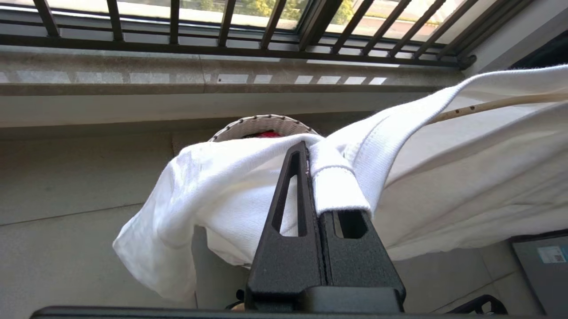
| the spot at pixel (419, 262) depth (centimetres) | 120.0 |
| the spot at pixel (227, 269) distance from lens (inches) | 37.8 |
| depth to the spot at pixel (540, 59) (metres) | 0.828 |
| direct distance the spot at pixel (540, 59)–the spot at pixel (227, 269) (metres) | 1.151 |
